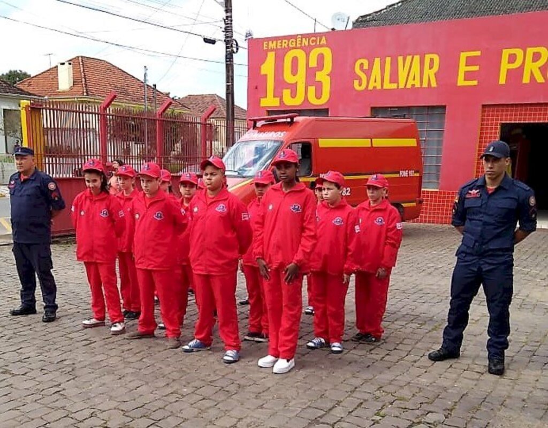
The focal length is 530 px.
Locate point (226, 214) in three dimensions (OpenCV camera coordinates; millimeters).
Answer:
(-428, 0, 4715)

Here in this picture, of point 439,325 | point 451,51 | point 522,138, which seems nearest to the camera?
point 439,325

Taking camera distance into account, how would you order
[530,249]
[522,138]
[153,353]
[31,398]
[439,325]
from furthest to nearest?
[522,138], [530,249], [439,325], [153,353], [31,398]

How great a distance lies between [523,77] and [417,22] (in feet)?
24.0

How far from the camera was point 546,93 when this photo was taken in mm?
12484

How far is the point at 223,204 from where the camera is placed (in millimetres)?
4723

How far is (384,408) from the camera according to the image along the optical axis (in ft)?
12.8

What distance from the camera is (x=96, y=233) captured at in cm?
541

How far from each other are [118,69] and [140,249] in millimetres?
30935

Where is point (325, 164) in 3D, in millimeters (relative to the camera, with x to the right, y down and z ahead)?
(1020, -973, 10422)

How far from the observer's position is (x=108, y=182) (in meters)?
6.29

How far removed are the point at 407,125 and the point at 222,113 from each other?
35.8 m

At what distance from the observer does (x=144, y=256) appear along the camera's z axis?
506cm

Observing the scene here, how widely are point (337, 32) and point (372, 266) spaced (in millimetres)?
11274

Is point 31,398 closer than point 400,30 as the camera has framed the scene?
Yes

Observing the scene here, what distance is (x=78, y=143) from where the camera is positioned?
37.3 feet

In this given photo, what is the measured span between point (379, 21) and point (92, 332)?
17.9 metres

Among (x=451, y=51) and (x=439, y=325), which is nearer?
(x=439, y=325)

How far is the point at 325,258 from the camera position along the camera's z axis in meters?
4.88

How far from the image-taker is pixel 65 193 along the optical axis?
1116 centimetres

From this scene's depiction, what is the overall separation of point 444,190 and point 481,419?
10.8 m

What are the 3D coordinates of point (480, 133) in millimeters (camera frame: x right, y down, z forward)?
(5240, -2053, 13398)

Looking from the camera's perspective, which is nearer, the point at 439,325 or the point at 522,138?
the point at 439,325
